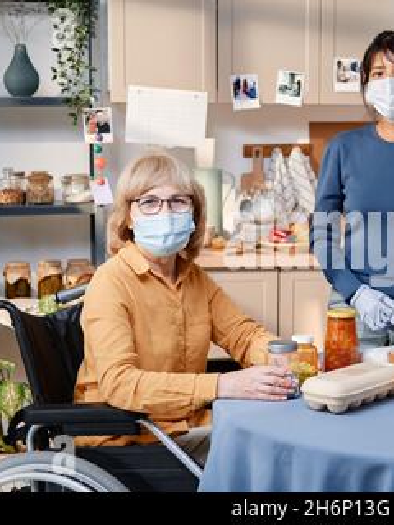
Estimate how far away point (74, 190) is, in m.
3.682
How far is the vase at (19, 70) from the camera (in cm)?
361.3
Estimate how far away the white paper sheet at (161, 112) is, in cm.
366.2
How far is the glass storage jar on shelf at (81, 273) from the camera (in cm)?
364.8
